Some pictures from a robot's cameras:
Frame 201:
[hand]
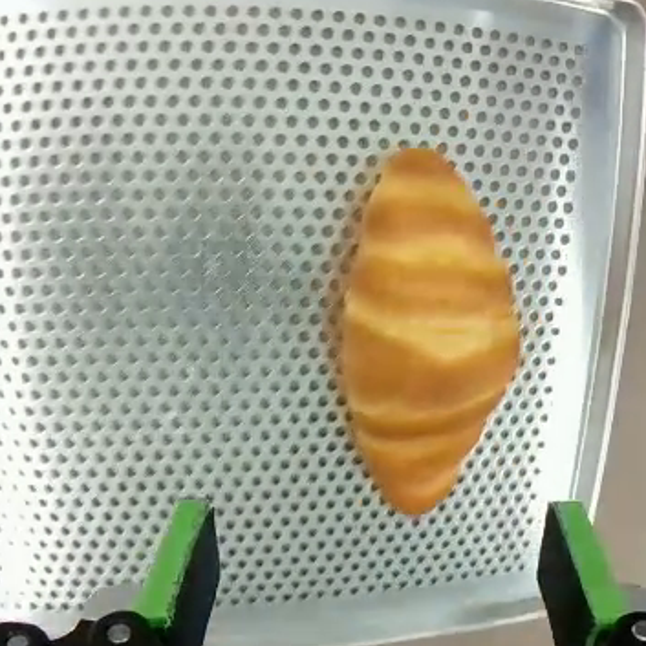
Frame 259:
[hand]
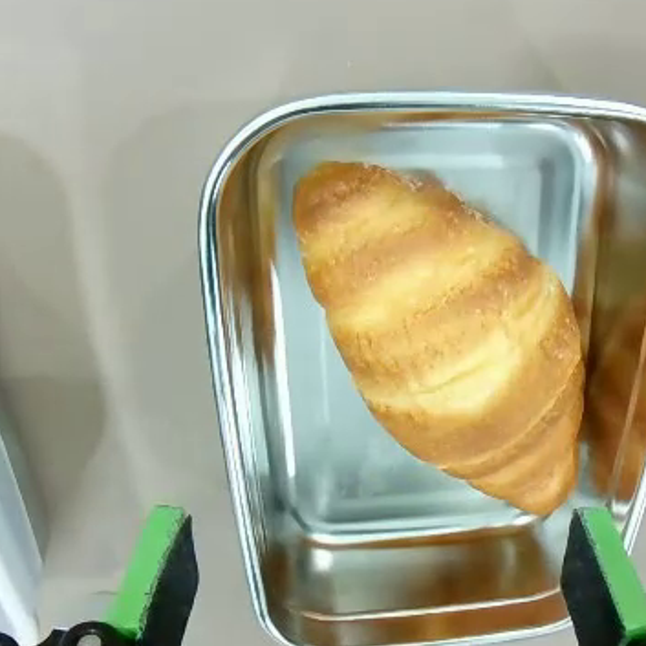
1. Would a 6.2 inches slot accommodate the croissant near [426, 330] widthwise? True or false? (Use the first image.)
True.
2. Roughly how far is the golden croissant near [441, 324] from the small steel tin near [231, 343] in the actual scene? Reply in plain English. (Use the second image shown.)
Estimated: 2.1 inches.
